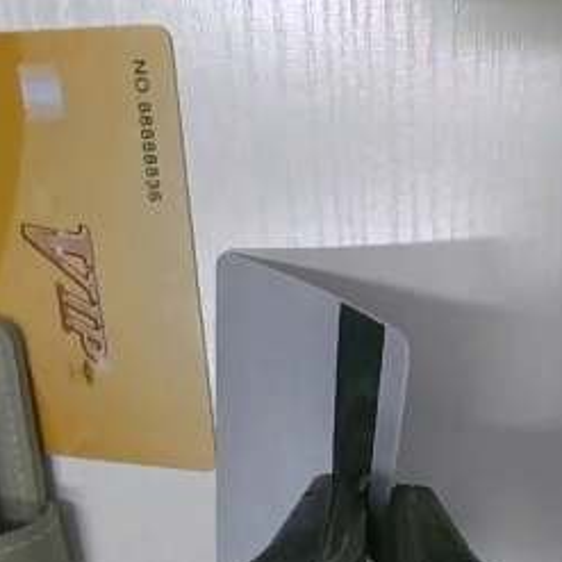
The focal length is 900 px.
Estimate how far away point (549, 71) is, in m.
0.139
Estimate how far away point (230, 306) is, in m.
0.168
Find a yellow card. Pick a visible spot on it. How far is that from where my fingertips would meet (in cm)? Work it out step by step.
Where the fingertips would meet: pixel (375, 501), depth ~ 14.9 cm
Yellow card: pixel (60, 139), depth ~ 16.7 cm
Forward = object depth - fingertip depth = 16.7 - 14.9 = 1.8 cm
Right of the fingertips ~ -5.9 cm
Down from the fingertips ~ -6.5 cm
Distance = sqrt(forward**2 + right**2 + down**2) = sqrt(1.8**2 + (-5.9)**2 + (-6.5)**2) = 9.0 cm
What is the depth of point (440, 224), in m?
0.152
